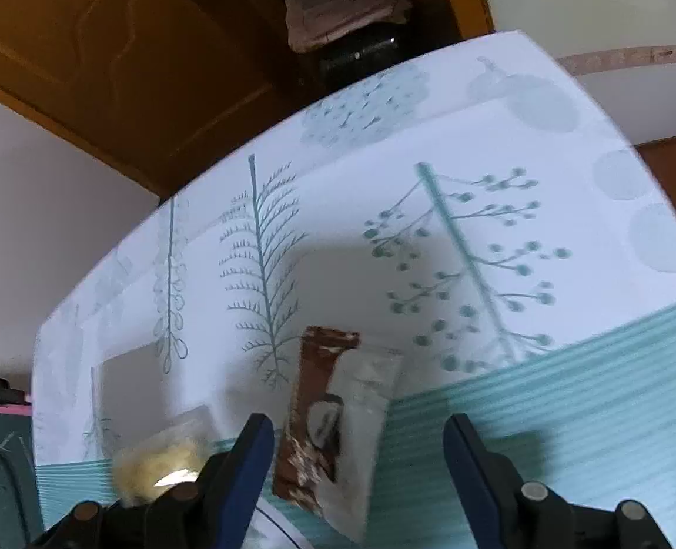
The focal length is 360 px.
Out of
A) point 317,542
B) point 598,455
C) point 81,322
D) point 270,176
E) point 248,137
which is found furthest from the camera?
point 248,137

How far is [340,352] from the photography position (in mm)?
140

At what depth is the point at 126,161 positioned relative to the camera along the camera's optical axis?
124.2cm

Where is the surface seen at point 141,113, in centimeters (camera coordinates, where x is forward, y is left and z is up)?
(107.6, 71.2, 60.8)

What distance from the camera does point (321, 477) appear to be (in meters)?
0.120

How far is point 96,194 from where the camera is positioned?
3.686 feet

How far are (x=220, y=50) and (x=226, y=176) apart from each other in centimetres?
101.5

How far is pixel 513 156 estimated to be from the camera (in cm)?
14.9

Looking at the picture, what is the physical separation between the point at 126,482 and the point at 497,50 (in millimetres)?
320

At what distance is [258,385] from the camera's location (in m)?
0.168

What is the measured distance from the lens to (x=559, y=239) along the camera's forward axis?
0.417 feet

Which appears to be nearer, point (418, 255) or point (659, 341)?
point (659, 341)

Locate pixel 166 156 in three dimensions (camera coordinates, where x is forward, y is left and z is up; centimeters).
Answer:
(129.0, 69.1, 49.7)

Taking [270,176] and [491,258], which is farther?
[270,176]

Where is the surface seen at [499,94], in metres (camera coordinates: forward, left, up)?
(0.166, -0.086, 0.103)

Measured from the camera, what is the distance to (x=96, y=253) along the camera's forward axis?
1.074 metres

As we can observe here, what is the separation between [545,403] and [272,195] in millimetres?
180

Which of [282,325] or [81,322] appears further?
[81,322]

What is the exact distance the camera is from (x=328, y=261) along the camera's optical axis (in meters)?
0.175

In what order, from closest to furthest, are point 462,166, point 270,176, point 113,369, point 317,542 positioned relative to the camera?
point 317,542
point 462,166
point 270,176
point 113,369

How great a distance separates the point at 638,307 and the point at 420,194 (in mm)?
109

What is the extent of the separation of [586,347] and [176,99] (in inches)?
52.93

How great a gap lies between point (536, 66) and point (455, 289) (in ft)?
0.491
